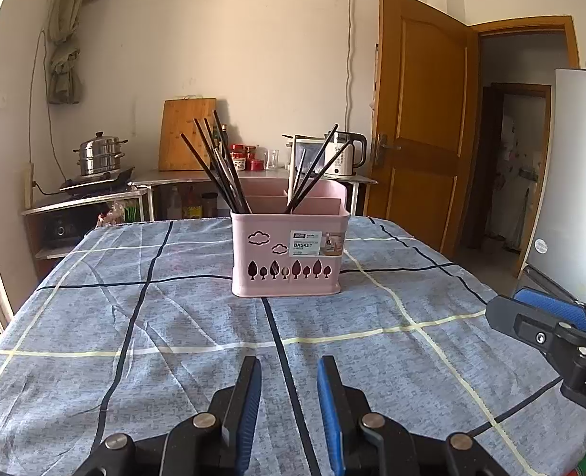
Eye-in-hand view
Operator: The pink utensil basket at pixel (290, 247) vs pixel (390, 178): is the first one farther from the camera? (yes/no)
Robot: no
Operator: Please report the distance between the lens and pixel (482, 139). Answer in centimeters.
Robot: 264.7 cm
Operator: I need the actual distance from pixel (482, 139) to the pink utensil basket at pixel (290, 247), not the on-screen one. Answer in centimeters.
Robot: 331.4 cm
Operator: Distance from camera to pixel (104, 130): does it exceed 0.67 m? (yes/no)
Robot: yes
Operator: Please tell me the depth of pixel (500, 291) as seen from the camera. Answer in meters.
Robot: 2.023 m
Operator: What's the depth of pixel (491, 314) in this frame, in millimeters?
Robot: 126 mm
